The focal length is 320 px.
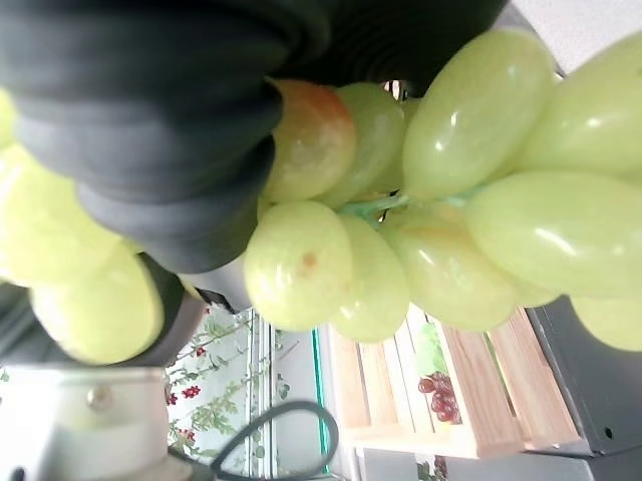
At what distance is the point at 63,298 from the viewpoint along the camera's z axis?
0.375 feet

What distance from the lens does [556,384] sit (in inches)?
15.01

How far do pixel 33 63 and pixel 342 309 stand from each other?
0.080 meters

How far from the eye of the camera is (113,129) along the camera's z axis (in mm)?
47

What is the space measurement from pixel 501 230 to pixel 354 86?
0.171ft

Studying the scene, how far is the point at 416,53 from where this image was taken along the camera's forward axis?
0.080 metres

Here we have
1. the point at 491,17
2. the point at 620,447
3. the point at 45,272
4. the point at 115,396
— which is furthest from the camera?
the point at 620,447

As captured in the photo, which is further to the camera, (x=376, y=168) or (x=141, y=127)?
(x=376, y=168)

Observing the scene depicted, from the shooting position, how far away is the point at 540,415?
35.1cm

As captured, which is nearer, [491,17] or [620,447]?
[491,17]

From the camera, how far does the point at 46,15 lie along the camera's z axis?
3.9cm

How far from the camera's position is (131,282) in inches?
4.91

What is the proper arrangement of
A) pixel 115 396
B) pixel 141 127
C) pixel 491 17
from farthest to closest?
1. pixel 115 396
2. pixel 491 17
3. pixel 141 127

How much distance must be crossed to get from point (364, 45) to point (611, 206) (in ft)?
0.205

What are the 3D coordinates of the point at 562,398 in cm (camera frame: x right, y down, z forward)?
(30.4, 17.0, 37.3)

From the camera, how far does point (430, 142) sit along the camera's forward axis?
78 millimetres

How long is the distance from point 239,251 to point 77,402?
144 mm

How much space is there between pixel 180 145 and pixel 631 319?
105 millimetres

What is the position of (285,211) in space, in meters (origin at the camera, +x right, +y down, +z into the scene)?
(-0.005, -0.011, 0.079)

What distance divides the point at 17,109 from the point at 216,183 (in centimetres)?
3.2

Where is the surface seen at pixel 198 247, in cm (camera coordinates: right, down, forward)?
(-2.4, -0.2, 7.0)

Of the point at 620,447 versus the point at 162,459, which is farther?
the point at 620,447

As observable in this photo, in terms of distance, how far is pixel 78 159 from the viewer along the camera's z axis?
2.02 inches
